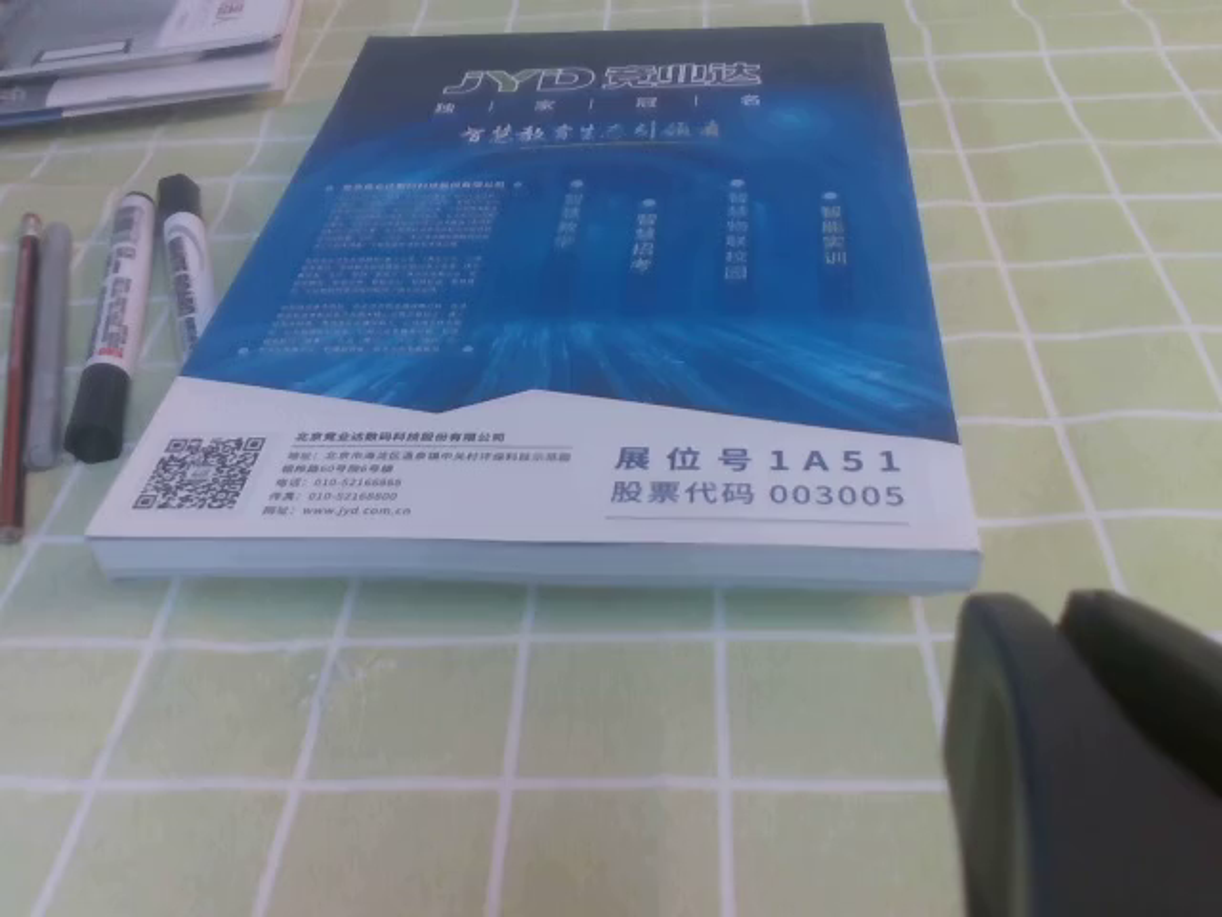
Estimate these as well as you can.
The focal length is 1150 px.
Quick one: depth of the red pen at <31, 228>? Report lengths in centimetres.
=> About 44.8 centimetres
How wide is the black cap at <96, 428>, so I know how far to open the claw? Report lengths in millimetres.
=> About 14 millimetres
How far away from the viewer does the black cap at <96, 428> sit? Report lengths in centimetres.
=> About 34.6 centimetres
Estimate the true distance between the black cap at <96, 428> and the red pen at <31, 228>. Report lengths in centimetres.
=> About 14.7 centimetres
